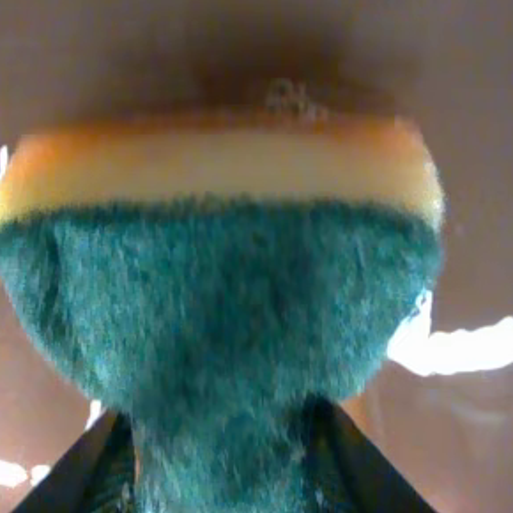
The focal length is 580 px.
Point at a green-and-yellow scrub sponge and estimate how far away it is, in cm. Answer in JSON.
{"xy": [211, 298], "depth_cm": 6.6}
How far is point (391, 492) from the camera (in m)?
0.064
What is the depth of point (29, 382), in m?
0.111
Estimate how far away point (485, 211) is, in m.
0.087
